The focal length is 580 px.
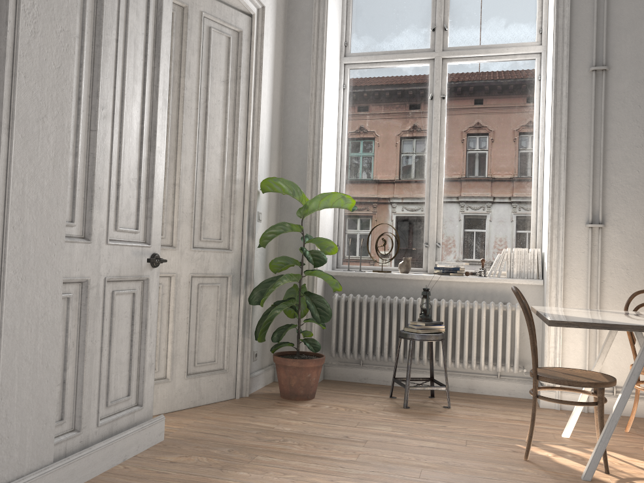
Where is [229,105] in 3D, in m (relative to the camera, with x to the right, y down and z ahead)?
(-0.66, -0.97, 4.15)

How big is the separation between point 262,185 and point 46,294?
7.33 ft

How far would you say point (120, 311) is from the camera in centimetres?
289

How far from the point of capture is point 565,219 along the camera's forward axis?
170 inches

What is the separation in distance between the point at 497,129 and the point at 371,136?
3.61ft

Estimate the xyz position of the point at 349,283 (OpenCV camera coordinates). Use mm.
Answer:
(238, 368, 5016)

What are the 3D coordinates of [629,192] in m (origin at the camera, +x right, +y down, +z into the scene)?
(2.23, -0.36, 4.21)

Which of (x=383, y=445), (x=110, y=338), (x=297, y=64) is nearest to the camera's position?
(x=110, y=338)

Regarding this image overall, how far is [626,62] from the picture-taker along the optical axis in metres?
4.25

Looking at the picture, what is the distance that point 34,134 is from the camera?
226 centimetres

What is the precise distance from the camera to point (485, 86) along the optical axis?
197 inches

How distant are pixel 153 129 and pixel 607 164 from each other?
10.5 feet

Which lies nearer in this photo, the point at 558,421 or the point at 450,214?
the point at 558,421

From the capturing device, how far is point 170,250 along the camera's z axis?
375 centimetres

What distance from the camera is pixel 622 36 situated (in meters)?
4.27

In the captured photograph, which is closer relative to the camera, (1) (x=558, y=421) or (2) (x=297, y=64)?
(1) (x=558, y=421)

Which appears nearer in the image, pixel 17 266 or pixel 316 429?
pixel 17 266

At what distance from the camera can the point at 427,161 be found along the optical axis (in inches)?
201

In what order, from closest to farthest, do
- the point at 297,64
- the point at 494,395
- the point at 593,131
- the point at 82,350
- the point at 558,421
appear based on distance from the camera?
the point at 82,350 < the point at 558,421 < the point at 593,131 < the point at 494,395 < the point at 297,64

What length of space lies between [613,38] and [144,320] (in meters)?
3.83

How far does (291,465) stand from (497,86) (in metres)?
3.63

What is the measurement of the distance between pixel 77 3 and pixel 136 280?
1.33 metres

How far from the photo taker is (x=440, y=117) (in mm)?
5084
